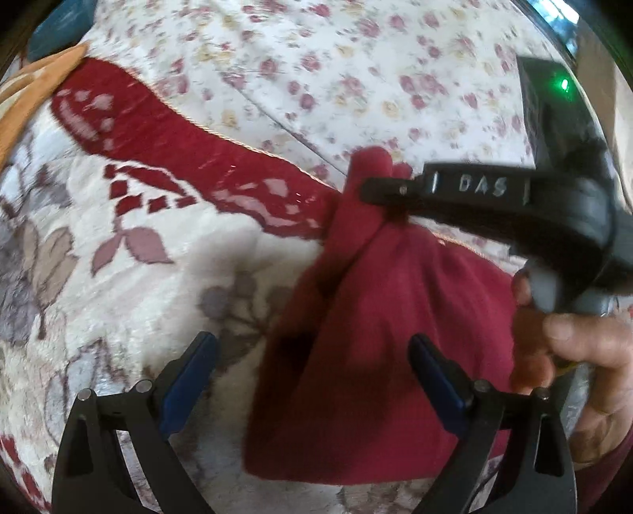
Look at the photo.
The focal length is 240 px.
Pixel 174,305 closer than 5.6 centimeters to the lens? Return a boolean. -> false
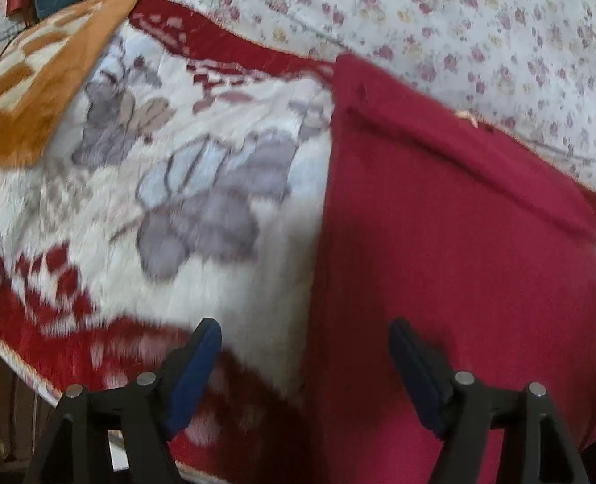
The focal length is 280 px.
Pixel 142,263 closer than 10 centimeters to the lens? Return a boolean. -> false
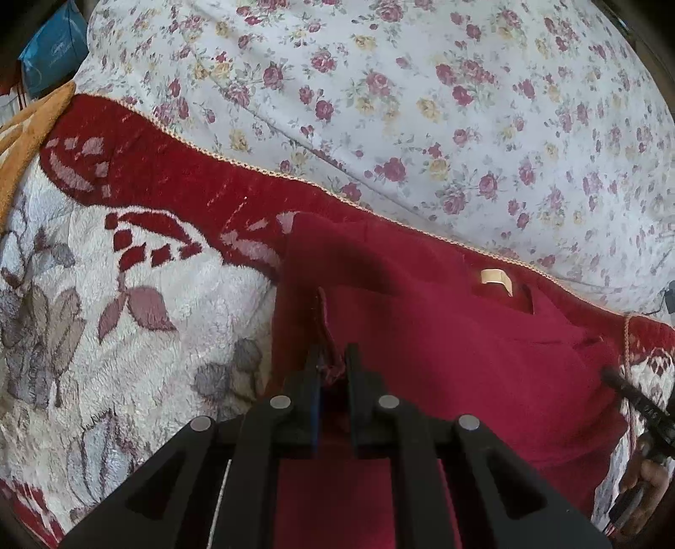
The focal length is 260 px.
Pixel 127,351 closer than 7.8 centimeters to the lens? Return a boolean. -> false
